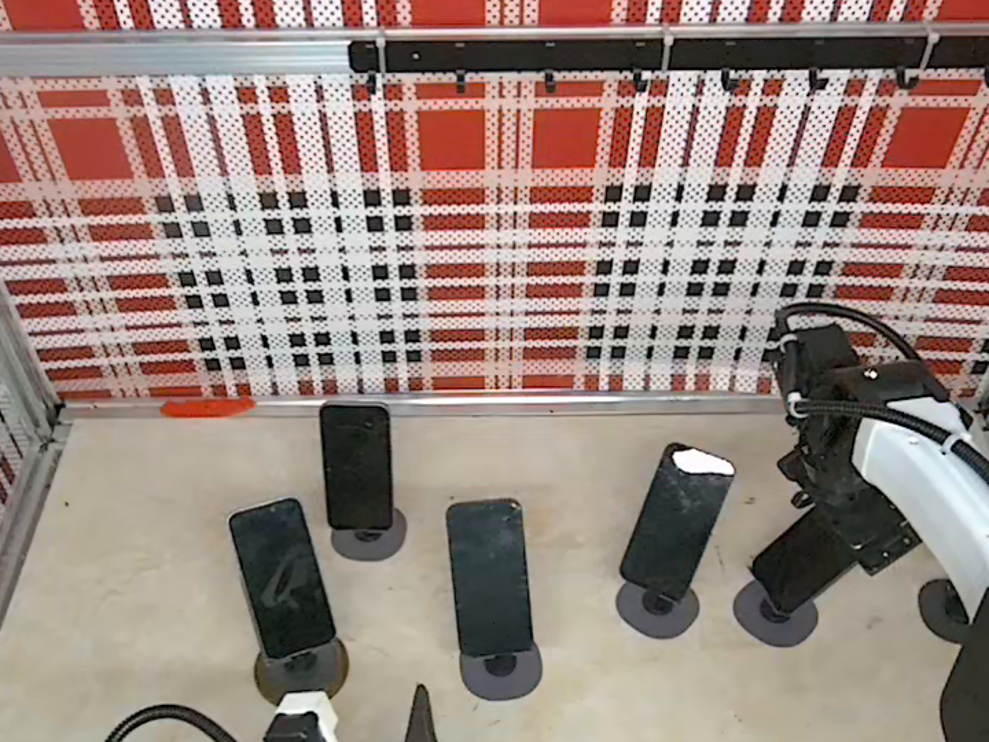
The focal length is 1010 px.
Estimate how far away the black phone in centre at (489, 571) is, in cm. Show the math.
Real size ≈ 13.7 cm
Opposite edges: (482, 498), (496, 644)
Size in the image = √((496 − 482)² + (644 − 498)²) = 147 px
Distance from the camera = focal length × real size ÷ size in the image = 1010 × 13.7 ÷ 147 = 94.1 cm
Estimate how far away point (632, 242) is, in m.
1.12
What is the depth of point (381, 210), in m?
1.08
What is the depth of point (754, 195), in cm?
106.8
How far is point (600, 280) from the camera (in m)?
1.16
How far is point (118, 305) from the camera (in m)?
1.17
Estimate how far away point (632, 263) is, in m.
1.14
